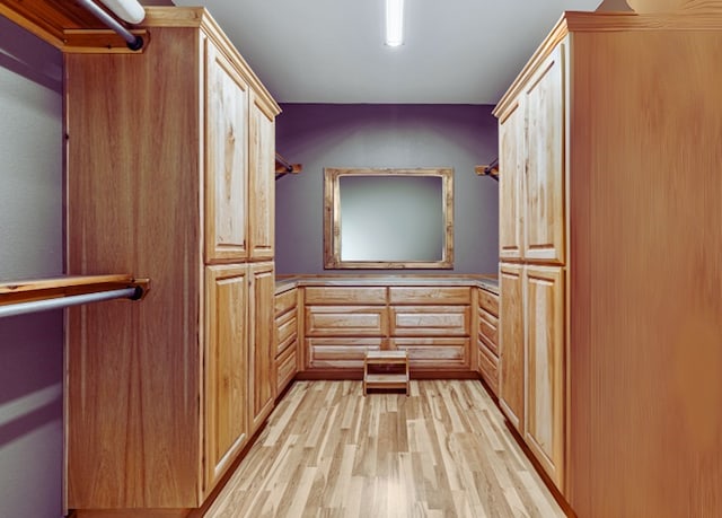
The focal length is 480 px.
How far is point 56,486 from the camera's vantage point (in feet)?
5.96

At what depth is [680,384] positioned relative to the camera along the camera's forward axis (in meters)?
1.76

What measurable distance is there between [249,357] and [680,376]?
1.95 meters

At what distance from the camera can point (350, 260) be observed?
4789 millimetres

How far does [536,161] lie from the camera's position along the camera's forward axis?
2.31 m

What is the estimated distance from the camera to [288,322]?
3779 millimetres

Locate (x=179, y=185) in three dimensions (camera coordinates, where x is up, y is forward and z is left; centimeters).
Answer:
(29, 187, 71)

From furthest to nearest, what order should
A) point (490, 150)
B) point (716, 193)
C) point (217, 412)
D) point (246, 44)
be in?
1. point (490, 150)
2. point (246, 44)
3. point (217, 412)
4. point (716, 193)

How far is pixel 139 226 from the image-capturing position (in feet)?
6.12

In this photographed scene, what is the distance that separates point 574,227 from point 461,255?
9.58ft

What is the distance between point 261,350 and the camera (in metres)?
2.80

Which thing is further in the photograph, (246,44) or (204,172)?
(246,44)

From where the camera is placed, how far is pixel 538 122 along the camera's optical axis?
2.27m

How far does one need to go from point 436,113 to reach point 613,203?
3.21 metres

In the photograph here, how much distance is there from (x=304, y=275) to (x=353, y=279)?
54 cm

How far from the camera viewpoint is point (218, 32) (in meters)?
2.00

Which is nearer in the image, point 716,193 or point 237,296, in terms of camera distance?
point 716,193

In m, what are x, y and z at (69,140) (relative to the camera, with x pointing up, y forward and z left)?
(0.46, 1.85, 1.13)

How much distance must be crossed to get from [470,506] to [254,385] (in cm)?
128

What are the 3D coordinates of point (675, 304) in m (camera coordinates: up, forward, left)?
(-0.17, 1.75, -1.15)

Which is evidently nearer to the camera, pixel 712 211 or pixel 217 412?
pixel 712 211

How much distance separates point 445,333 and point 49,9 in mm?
3416

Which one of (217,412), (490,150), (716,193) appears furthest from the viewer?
(490,150)
